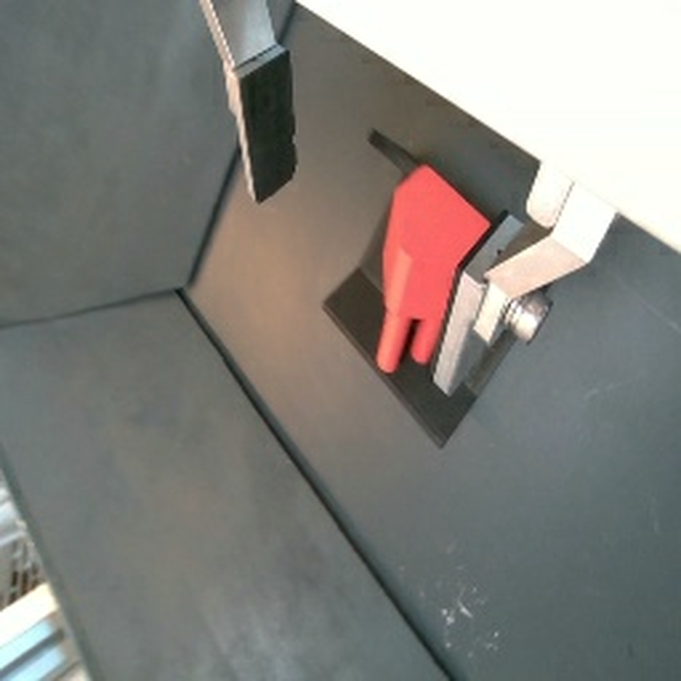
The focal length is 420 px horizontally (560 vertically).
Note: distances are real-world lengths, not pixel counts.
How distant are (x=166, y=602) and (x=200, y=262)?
24.4 cm

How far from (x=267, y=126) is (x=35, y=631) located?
417 mm

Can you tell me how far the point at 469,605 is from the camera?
32.0 cm

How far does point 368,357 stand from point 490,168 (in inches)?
5.14

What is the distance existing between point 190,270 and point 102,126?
12.4 centimetres

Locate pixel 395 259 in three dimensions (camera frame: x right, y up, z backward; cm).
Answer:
(3.4, 3.3, -22.8)

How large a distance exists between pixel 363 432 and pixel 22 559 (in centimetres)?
80.7

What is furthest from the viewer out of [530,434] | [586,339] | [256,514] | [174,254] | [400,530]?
[174,254]

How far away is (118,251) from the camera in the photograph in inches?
16.50

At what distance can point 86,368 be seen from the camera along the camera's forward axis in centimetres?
41.9

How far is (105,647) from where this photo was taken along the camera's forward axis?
0.332m

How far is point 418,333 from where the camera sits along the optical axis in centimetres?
28.7

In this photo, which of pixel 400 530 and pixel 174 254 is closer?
pixel 400 530

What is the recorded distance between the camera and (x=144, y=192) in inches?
15.63

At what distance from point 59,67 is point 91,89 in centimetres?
2.5

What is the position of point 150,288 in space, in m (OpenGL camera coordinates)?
(-0.194, 0.041, -0.439)

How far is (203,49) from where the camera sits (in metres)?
0.353

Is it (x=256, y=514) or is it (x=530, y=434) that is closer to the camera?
(x=530, y=434)

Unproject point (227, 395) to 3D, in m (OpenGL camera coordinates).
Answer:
(-0.104, -0.041, -0.409)

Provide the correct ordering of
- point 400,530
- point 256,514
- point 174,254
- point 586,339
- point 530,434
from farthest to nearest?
point 174,254, point 256,514, point 400,530, point 530,434, point 586,339

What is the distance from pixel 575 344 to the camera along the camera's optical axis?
0.882 feet

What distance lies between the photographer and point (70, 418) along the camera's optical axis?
400mm

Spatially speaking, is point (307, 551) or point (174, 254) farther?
point (174, 254)
